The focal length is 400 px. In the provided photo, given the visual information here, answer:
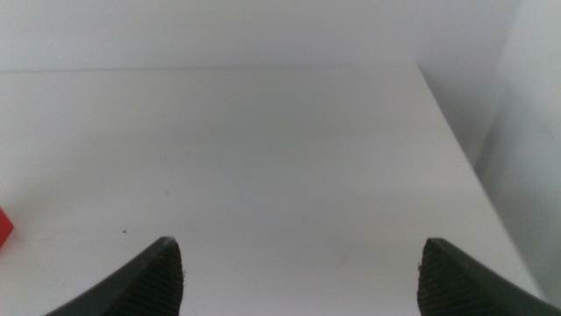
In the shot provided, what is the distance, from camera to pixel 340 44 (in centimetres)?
63.6

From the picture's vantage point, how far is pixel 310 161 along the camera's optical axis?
0.458m

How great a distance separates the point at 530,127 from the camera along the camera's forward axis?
1.854 ft

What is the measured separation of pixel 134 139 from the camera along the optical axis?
19.87 inches

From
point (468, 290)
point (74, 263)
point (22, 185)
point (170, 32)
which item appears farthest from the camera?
point (170, 32)

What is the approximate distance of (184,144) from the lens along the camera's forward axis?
1.618ft

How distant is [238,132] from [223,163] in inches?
2.42

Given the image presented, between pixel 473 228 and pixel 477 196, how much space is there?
0.046m

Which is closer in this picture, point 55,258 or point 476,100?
point 55,258

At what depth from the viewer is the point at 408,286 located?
0.332 m

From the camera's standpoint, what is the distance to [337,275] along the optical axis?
13.54 inches

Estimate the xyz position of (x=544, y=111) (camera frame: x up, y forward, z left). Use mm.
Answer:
(60, 533, -353)

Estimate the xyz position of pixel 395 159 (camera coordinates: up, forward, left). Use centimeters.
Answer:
(-0.2, 45.4, -13.2)

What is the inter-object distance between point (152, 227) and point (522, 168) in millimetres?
524

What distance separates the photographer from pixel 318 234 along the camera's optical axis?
1.240 ft

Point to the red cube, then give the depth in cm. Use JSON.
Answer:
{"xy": [4, 230], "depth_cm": 38.3}

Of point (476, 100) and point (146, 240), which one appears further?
point (476, 100)

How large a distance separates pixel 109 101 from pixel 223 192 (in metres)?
0.267
